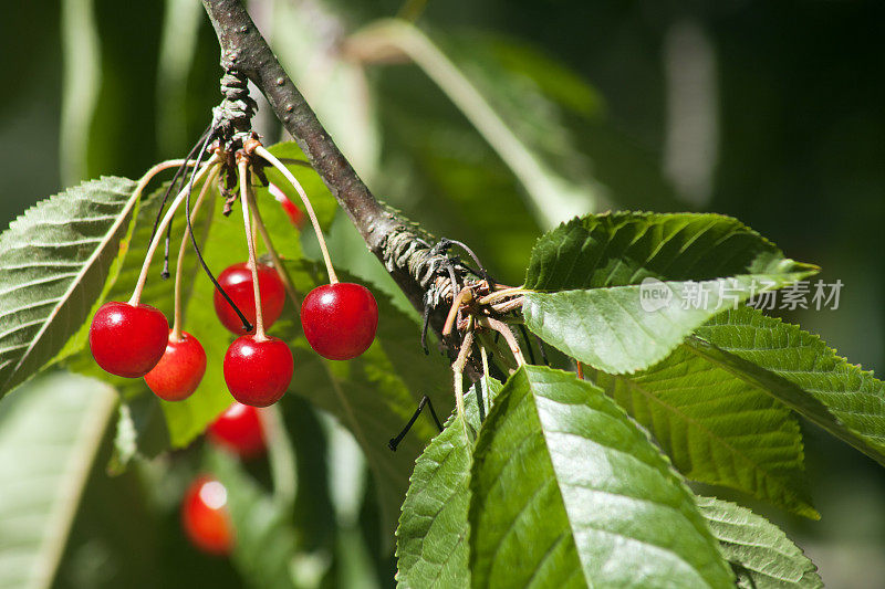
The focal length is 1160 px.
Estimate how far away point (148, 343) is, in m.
0.314
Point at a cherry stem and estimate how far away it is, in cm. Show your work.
Pixel: (250, 245)
Edge pixels: (241, 159), (261, 340)
Span in the image = sqrt((261 - 241)**2 + (340 - 159)**2) = 182 px
Physical span ~ 5.0 cm
Depth = focal length * physical span / span in the image = 1160 * 5.0 / 182 = 31.9 cm
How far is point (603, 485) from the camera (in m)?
0.269
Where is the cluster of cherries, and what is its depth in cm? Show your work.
Pixel: (252, 349)
Edge pixels: (93, 356), (376, 307)
Span in the image = sqrt((376 - 93)**2 + (356 - 307)**2) = 287 px
Physical span ~ 7.8 cm
Depth = focal length * physical span / span in the image = 1160 * 7.8 / 287 = 31.5 cm
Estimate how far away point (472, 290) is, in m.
0.300
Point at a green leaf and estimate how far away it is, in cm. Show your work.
Pixel: (638, 286)
Edge pixels: (523, 306), (813, 266)
Span in the image = sqrt((813 - 523)**2 + (306 - 266)**2) = 293 px
Physical span ~ 7.1 cm
Depth = focal length * physical span / span in the image = 1160 * 7.1 / 293 = 28.1 cm
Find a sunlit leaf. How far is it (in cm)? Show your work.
Pixel: (579, 496)
Edge pixels: (481, 430), (731, 585)
Span in the image = sqrt((731 - 481)**2 + (585 - 430)**2) = 294 px
Physical span ~ 6.8 cm
Depth = focal length * physical span / span in the image = 1160 * 6.8 / 294 = 26.8 cm
